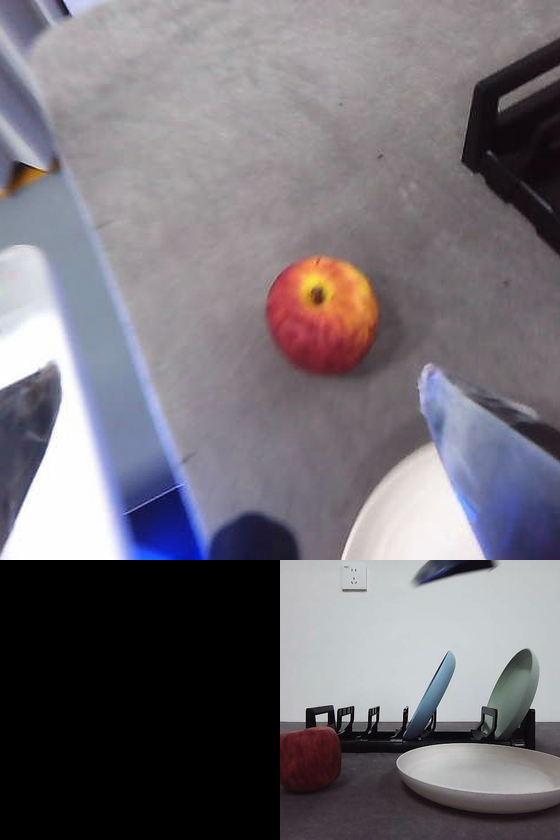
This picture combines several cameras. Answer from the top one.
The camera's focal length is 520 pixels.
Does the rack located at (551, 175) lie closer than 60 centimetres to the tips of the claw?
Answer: yes
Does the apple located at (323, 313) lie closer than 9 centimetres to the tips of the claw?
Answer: no
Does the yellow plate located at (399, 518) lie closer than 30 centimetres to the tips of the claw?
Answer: yes
